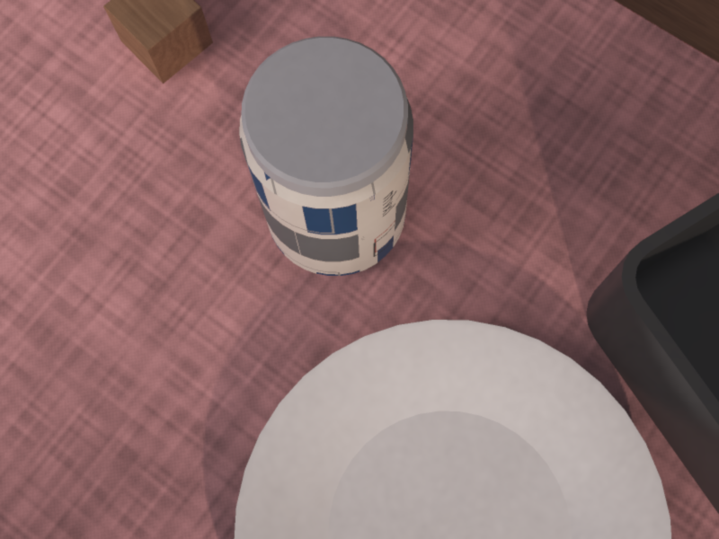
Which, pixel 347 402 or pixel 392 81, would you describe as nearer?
pixel 392 81

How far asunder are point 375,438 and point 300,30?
27.0 centimetres

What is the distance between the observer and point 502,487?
0.51 m

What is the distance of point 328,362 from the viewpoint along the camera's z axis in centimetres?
51.6

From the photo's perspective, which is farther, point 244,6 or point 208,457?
point 244,6

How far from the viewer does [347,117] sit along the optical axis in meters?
0.42

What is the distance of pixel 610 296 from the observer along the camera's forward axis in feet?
1.60

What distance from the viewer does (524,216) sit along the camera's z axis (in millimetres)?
561

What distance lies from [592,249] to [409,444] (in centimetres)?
16.3

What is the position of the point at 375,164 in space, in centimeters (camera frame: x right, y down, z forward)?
(0.7, -4.8, 41.8)

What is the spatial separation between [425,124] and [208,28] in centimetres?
15.1

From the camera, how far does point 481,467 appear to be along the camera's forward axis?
1.691ft

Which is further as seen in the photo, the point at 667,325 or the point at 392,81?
the point at 667,325

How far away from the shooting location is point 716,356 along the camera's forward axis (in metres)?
0.53

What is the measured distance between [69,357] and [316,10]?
0.27m

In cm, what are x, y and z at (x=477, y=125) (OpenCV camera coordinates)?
(7.5, -9.1, 57.9)

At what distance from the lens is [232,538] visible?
511mm
